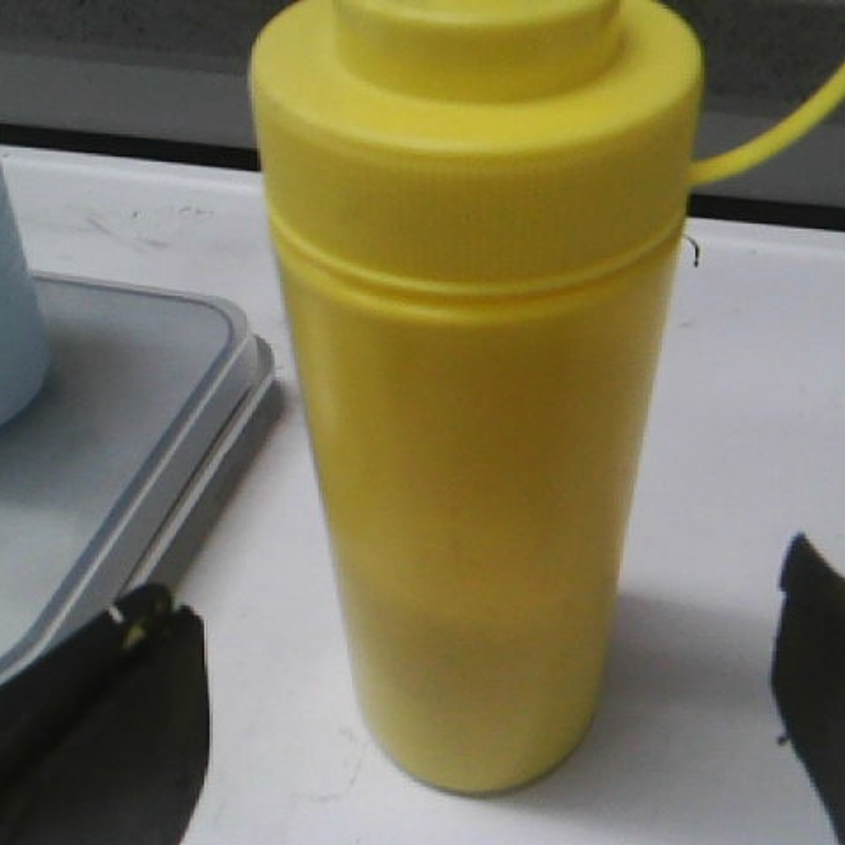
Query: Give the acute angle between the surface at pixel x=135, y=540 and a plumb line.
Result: 9°
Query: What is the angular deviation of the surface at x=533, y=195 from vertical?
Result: 10°
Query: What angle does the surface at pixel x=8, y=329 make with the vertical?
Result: 9°
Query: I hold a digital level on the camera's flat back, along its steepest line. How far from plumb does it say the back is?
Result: 44°
